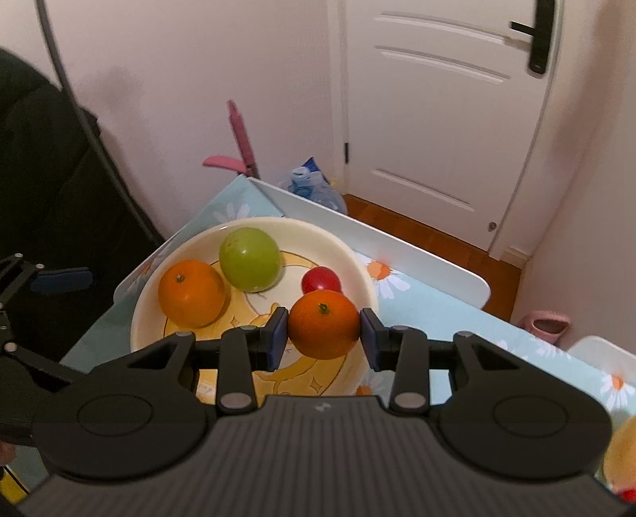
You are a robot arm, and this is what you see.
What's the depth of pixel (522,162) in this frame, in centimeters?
It's 84.5 cm away.

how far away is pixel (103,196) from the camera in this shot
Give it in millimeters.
I'd say 441 mm.

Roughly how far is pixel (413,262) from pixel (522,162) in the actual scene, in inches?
That's roughly 36.4 in.

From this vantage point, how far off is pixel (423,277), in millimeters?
Close to 249 mm.

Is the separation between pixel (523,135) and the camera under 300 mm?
No.

